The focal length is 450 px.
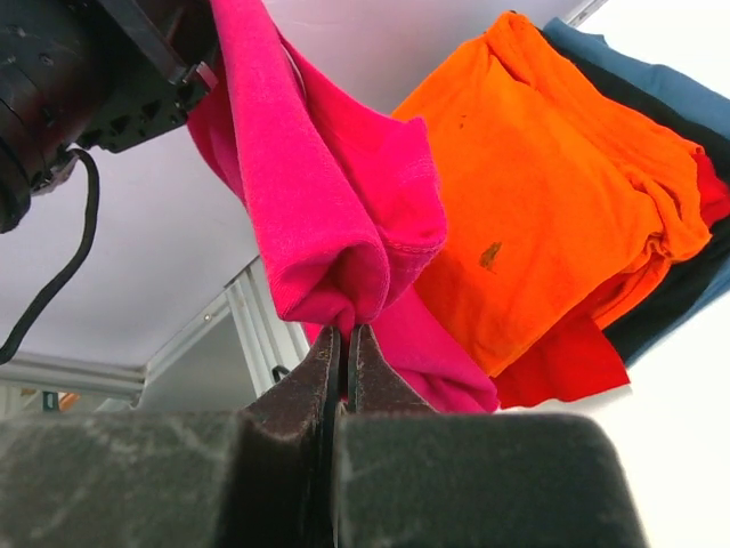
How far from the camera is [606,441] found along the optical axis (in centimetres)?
3.4

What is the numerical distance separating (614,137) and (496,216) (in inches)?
3.74

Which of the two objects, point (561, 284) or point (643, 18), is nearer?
point (561, 284)

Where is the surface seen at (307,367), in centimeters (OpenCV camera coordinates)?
(-1.4, 2.1, 10.5)

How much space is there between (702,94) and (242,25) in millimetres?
329

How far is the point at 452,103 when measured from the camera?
14.59 inches

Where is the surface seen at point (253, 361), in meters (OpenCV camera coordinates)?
(-0.137, 0.101, 0.534)

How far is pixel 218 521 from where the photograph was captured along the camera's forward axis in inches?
1.26

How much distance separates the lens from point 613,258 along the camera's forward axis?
0.27 metres

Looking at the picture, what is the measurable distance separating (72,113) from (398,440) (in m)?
0.17

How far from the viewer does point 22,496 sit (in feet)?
0.10

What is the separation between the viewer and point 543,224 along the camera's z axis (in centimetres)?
29.7

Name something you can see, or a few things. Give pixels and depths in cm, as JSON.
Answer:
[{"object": "orange t-shirt", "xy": [548, 194], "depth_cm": 30.1}]

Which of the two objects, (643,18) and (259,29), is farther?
(643,18)

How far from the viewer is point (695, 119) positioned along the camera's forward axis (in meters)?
0.31

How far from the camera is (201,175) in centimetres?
46.1

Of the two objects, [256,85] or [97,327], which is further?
[97,327]

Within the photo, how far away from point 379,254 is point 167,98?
11.3cm
